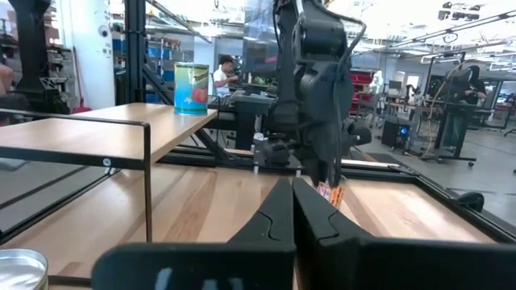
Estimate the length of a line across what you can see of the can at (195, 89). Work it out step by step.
Physical size ~ 6.1 cm
Opposite edges: (175, 89), (207, 89)
Apparent size = 207 - 175 = 32 px
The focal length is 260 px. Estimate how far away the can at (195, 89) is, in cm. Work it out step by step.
Distance = focal length * physical size / apparent size = 260 * 6.1 / 32 = 49.6 cm
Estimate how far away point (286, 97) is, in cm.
61.5
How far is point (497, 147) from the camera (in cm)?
431.3
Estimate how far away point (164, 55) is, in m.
4.130
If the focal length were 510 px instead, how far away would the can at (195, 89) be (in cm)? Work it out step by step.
Distance = focal length * physical size / apparent size = 510 * 6.1 / 32 = 97.2 cm
